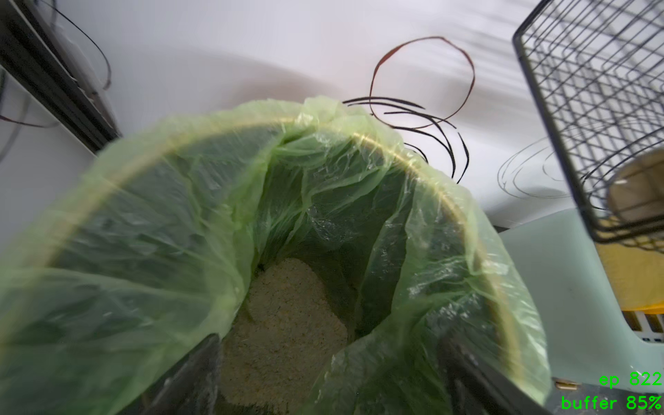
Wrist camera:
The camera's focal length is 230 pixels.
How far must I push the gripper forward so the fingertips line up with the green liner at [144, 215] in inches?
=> 1.4 inches or so.
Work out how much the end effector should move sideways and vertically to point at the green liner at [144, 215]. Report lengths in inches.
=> You'd go 3.4 inches left and 1.4 inches up.
